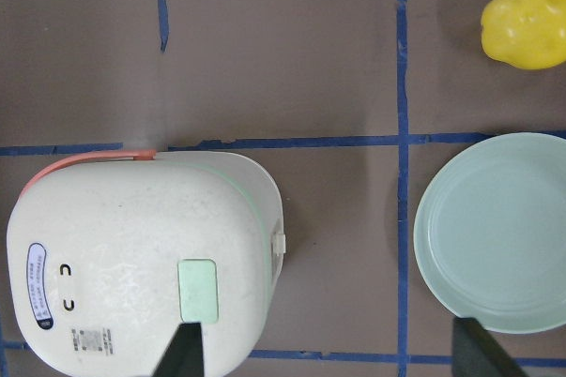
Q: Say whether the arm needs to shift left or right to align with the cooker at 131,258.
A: My answer: left.
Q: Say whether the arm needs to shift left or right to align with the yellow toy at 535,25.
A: My answer: right.
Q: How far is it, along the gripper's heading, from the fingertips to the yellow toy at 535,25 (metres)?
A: Still 0.225 m.
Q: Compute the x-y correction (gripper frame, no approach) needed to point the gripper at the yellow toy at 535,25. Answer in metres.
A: Move 0.195 m to the right and 0.165 m up.
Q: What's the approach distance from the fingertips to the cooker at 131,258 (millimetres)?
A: About 133 mm.
